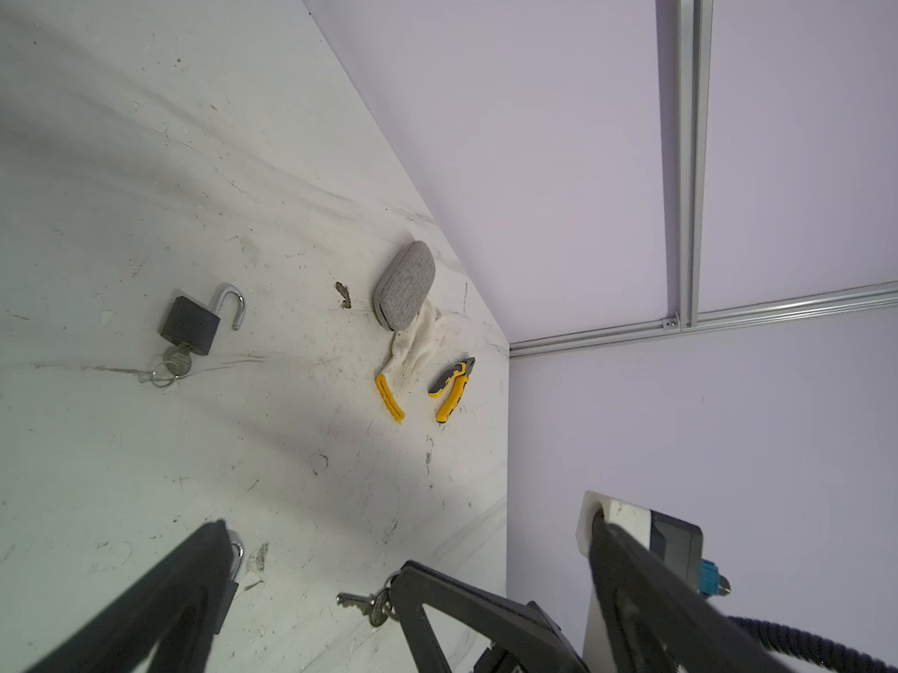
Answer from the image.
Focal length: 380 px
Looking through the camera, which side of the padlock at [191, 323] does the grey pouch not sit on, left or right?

left

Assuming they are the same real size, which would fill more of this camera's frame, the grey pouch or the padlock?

the padlock

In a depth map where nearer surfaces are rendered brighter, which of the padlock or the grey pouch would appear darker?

the grey pouch

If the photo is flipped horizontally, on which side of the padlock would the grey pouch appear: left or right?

left

